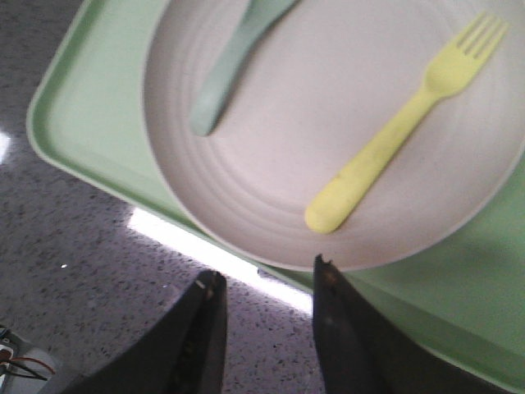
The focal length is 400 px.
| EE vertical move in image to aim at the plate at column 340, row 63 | up |
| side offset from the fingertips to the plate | right 5cm |
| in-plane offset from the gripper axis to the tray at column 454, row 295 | right 11cm; down 7cm |
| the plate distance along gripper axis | 17cm |
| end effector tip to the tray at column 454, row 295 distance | 17cm |
